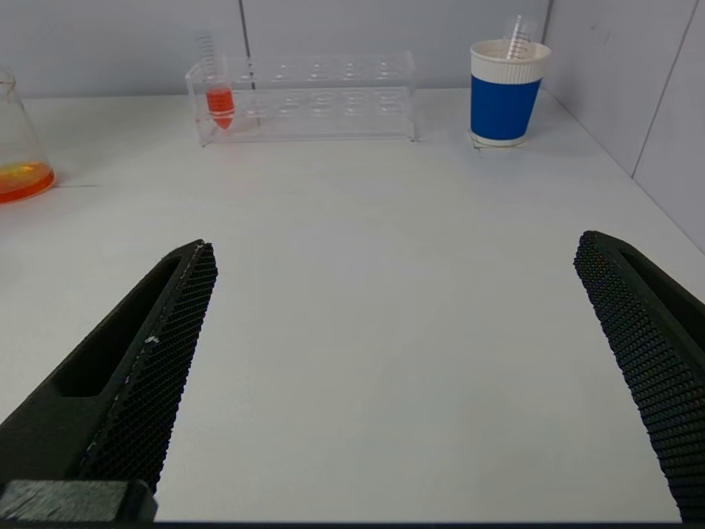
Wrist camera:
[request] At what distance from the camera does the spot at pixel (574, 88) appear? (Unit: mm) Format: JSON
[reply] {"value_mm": 562}
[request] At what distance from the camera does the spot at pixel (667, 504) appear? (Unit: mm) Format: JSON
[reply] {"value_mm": 206}
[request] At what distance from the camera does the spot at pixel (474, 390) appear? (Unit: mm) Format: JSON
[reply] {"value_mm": 259}
